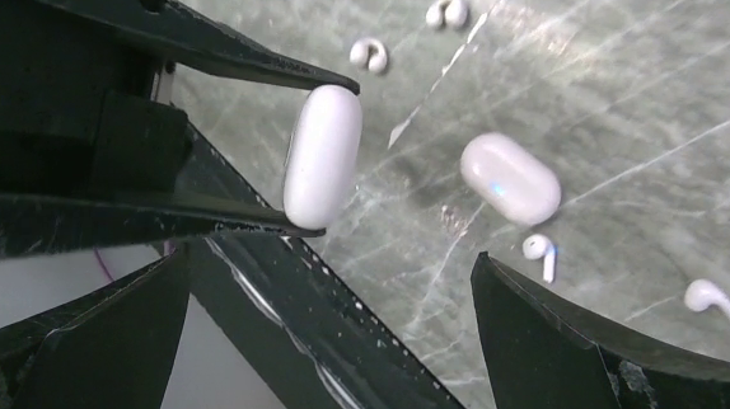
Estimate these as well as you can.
Operator: If only the left half of the picture were blacked out, would the white charging case seen at 499,169 be mostly blacked out too?
Robot: no
Operator: Suppose a sheet of paper hides the photo's left half. Would most of the earbud seen at 538,248 be hidden?
Robot: no
